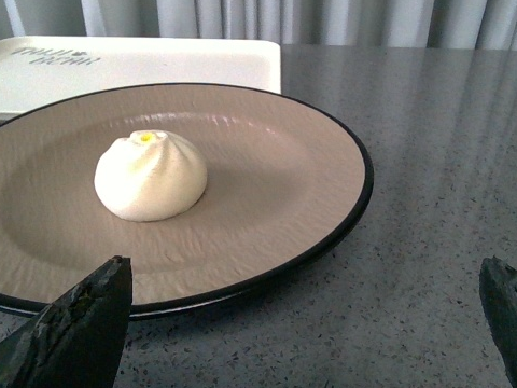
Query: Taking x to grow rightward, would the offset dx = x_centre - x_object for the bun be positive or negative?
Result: positive
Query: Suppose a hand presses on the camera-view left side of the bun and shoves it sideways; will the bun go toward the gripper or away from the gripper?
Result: toward the gripper
